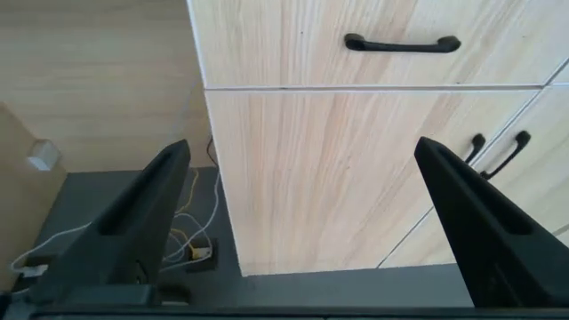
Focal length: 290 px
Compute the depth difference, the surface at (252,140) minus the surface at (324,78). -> The surface at (252,140) is 77 mm farther back.
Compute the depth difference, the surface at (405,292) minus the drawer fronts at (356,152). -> The surface at (405,292) is 558 mm farther back.
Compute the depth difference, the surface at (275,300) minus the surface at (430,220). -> The surface at (275,300) is 252 mm farther back.
